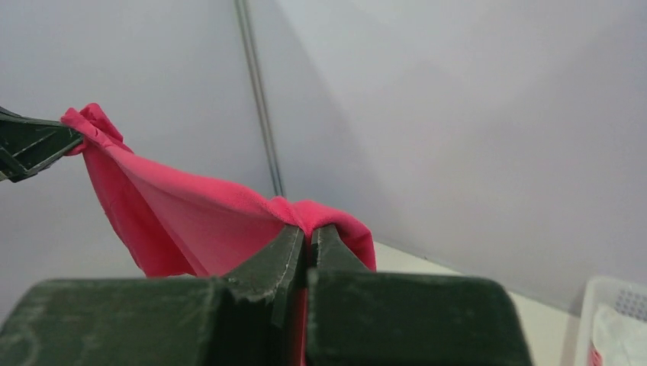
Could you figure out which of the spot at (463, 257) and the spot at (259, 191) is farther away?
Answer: The spot at (259, 191) is further away.
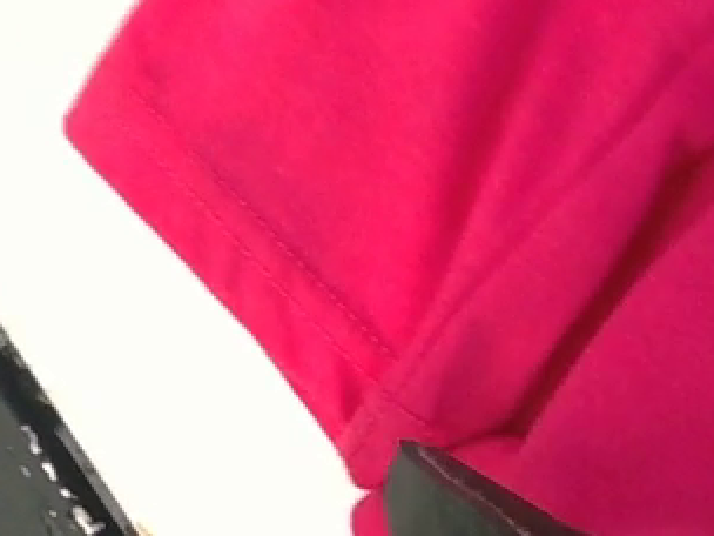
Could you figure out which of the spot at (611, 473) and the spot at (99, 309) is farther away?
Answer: The spot at (99, 309) is further away.
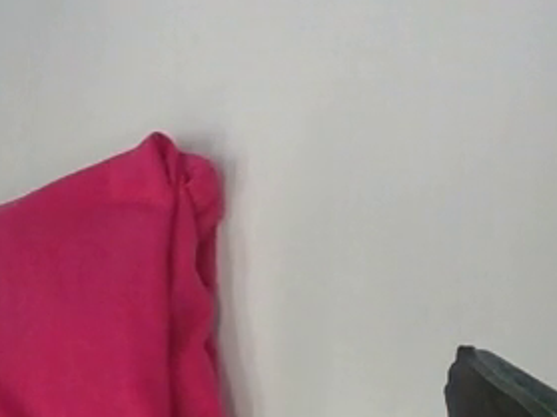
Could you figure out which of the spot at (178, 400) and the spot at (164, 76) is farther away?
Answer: The spot at (164, 76) is further away.
